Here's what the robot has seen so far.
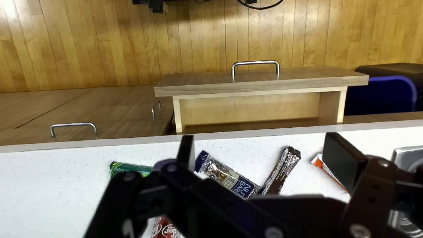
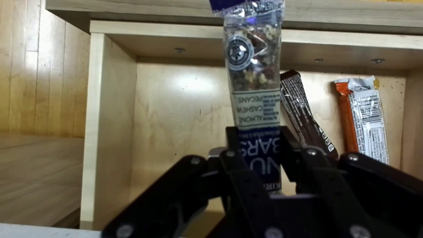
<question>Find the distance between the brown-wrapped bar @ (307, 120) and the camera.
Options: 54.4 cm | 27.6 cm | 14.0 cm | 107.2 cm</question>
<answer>27.6 cm</answer>
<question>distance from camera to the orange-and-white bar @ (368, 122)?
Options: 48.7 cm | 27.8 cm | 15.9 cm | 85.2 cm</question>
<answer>27.8 cm</answer>
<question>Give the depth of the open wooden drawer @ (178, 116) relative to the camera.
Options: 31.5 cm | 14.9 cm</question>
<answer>31.5 cm</answer>
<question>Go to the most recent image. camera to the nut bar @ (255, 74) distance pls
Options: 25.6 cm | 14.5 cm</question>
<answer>14.5 cm</answer>
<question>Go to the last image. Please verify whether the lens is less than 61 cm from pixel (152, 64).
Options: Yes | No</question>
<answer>Yes</answer>
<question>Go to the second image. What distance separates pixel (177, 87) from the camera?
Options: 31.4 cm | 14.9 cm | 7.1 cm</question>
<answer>31.4 cm</answer>
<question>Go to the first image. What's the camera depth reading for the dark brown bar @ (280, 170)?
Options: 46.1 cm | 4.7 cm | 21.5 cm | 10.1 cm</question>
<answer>46.1 cm</answer>
